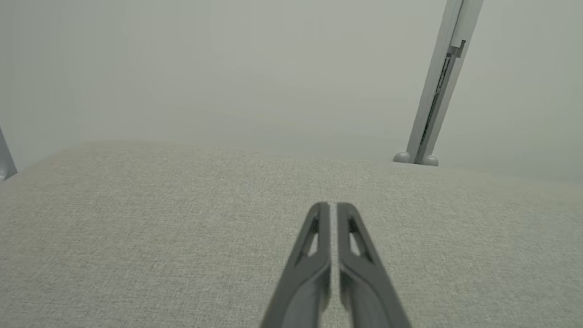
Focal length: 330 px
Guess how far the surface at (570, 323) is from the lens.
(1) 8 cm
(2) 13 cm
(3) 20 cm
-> (3)
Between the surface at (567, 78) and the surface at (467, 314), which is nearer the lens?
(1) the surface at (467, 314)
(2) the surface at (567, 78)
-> (1)
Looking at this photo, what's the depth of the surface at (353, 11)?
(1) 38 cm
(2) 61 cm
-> (2)
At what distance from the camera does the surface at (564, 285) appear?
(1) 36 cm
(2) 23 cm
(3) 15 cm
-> (2)
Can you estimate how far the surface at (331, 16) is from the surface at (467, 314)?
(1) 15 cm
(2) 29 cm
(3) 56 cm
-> (3)
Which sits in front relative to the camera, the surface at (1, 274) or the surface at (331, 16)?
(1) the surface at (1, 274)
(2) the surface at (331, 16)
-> (1)
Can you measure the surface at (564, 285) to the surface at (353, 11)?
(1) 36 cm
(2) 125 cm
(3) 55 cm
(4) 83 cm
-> (3)
